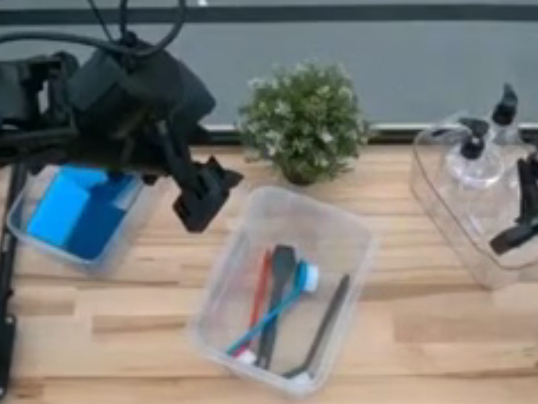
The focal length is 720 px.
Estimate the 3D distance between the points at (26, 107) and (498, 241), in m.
0.55
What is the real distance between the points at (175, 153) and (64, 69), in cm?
13.3
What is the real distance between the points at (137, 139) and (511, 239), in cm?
45.7
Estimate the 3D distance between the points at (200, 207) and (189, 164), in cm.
5.2
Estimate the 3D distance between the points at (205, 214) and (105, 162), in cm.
9.8
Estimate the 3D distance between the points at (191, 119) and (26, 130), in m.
0.15
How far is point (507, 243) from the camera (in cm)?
84.8
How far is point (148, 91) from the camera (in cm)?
55.3
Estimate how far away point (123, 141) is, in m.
0.63
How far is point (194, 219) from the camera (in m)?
0.66
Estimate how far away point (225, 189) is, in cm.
64.8
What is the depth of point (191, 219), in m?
0.66
